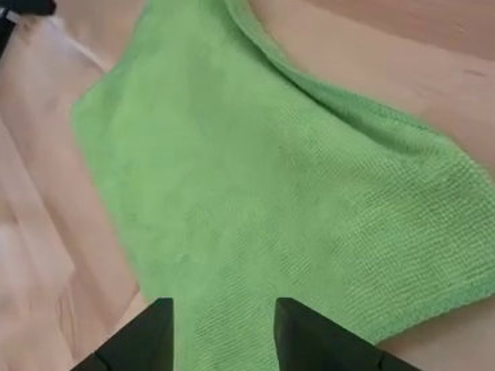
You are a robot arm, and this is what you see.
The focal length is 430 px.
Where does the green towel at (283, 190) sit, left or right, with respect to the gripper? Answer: The green towel at (283, 190)? right.
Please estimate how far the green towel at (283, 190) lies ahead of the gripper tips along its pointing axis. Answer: Approx. 13.3 centimeters.
